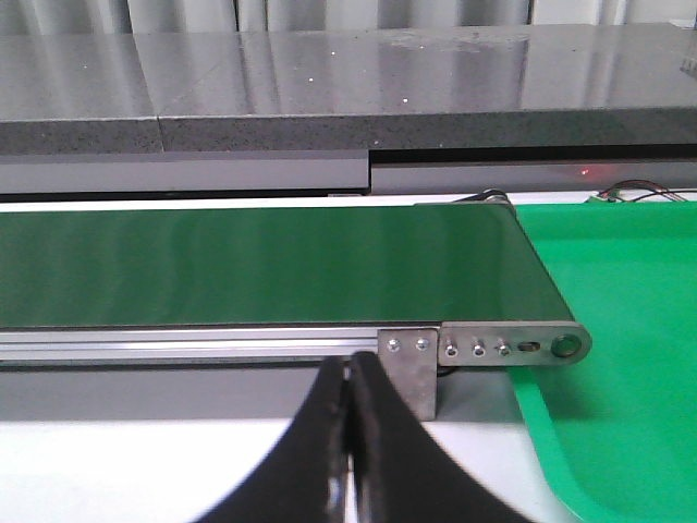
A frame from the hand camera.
Q1. Say the depth of point (487, 397).
A1. 0.341 m

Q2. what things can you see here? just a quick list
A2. dark green panel, metal rail and bracket, bright green surface, grey speckled slab, some wires, dark gripper

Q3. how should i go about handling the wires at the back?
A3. gently, without tugging on them

Q4. How far does the point near (512, 345) lie from the point of view of this shot?
A4. 0.292 m

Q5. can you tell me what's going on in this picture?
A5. a dark gripper points toward a dark green panel on a metal rail, with a bright green surface to the right and a speckled grey slab behind.

